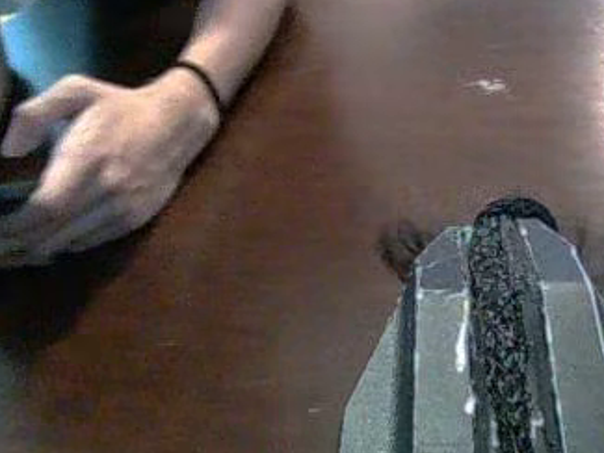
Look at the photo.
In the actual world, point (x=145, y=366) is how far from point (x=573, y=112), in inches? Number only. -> 10.7
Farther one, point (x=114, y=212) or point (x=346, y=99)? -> point (x=346, y=99)
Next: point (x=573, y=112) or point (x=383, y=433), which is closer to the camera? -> point (x=383, y=433)
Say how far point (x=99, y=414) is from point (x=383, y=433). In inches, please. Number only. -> 12.2
